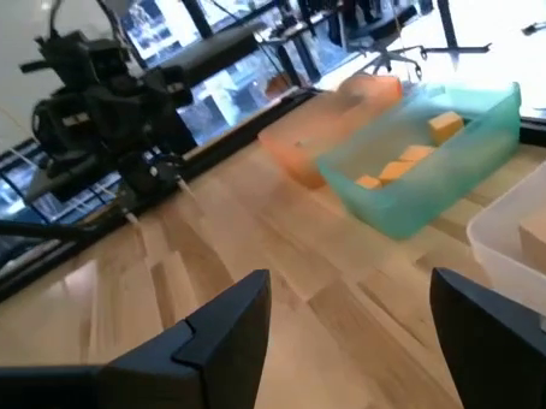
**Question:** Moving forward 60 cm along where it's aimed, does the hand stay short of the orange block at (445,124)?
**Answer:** No

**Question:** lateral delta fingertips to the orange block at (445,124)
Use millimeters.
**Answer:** right: 132

